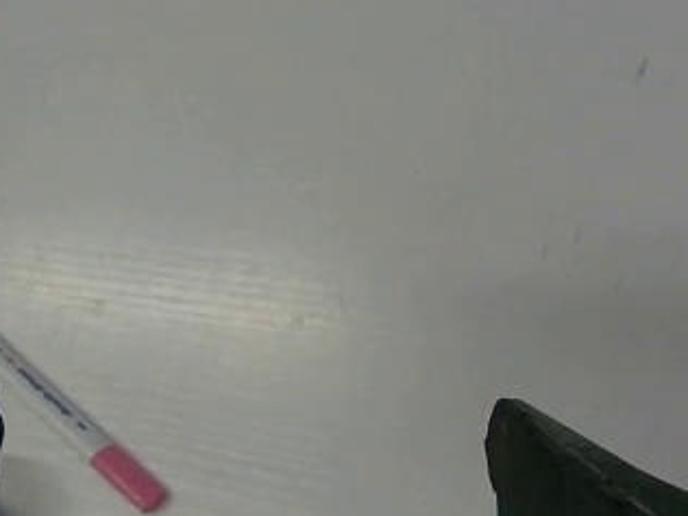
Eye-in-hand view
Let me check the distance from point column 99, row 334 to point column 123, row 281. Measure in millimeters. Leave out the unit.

25

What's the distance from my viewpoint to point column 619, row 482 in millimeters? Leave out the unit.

104

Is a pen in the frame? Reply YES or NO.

YES

